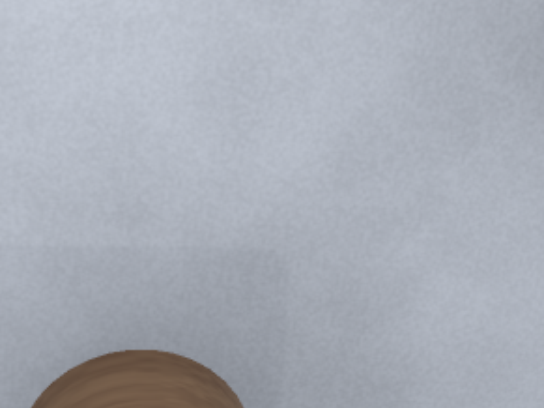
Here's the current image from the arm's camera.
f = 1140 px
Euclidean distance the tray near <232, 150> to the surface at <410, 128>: 1 in
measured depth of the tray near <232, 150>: 6 in
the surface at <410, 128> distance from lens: 7 in
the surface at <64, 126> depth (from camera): 6 in
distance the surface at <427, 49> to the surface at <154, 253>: 2 in
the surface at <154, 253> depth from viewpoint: 6 in
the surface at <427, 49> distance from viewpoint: 6 in
